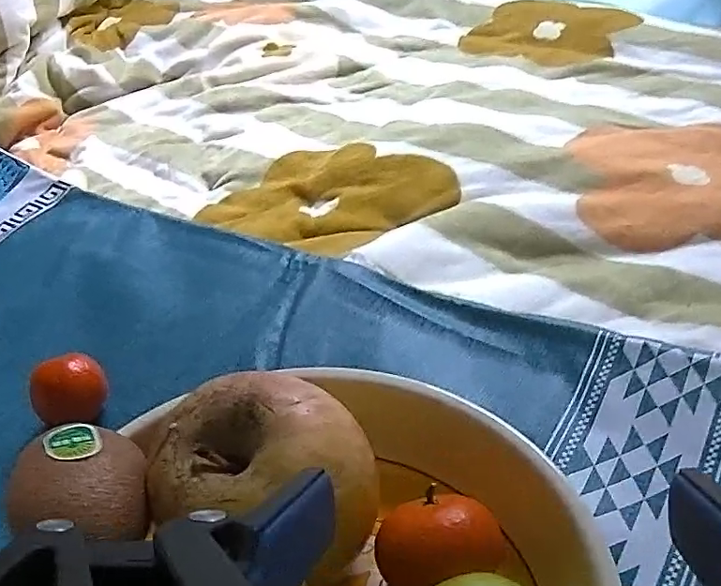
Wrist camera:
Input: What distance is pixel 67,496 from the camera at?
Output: 193 millimeters
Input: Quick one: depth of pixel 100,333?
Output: 356 millimeters
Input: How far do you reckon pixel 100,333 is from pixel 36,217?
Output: 171 millimeters
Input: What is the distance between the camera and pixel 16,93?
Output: 1092 millimeters
